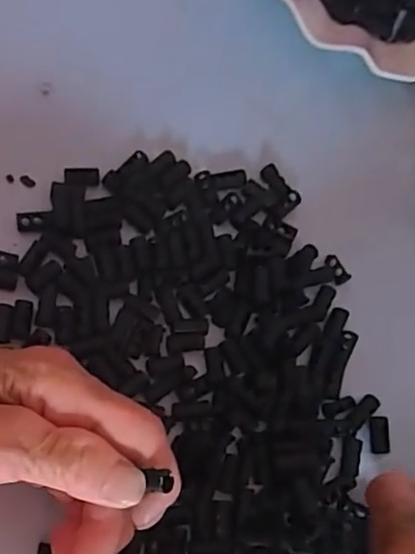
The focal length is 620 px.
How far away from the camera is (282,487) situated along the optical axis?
11.12 inches

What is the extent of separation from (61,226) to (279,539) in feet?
0.604

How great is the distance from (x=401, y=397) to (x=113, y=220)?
6.78 inches

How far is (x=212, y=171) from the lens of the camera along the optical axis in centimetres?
34.8

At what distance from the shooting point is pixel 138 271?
0.316 metres

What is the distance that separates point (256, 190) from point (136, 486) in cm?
18.9

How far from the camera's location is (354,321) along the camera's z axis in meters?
0.337

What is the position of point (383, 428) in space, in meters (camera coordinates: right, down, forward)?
(0.085, 0.078, 0.316)

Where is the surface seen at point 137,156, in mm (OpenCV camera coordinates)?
(-39, -60, 340)

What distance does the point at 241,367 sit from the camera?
1.019ft

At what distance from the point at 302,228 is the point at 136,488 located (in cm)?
18.4

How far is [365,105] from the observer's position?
0.382 metres

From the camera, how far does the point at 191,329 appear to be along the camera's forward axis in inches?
12.16

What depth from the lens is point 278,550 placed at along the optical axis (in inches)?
10.88

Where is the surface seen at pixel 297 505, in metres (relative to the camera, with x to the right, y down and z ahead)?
(0.041, 0.107, 0.282)

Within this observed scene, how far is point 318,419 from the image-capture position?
310 mm
